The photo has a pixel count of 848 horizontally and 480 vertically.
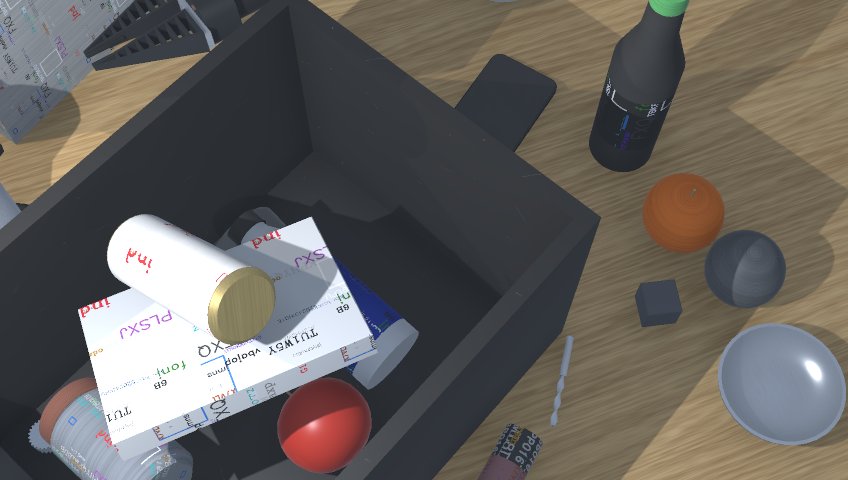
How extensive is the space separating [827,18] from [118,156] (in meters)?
0.721

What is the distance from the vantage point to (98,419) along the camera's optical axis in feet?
2.603

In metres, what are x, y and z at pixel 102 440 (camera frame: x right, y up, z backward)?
(-0.235, -0.147, -0.783)

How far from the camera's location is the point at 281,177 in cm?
98.6

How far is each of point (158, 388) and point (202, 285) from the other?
0.087 meters

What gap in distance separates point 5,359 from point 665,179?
22.10 inches

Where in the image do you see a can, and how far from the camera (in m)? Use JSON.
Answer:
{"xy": [192, 278], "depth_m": 0.688}

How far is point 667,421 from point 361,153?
1.130 ft

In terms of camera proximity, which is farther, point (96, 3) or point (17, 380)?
point (96, 3)

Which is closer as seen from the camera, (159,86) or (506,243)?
(506,243)

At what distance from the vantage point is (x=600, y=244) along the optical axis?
3.174 ft

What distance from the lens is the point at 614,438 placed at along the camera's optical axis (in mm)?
890

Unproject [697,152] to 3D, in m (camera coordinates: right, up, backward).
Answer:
(0.258, 0.083, -1.010)

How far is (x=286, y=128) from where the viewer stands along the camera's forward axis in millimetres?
933

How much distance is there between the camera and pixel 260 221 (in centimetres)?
84.8

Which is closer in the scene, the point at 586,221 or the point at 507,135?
the point at 586,221

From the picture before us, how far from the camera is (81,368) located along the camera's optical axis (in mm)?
910

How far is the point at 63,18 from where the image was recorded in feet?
3.172
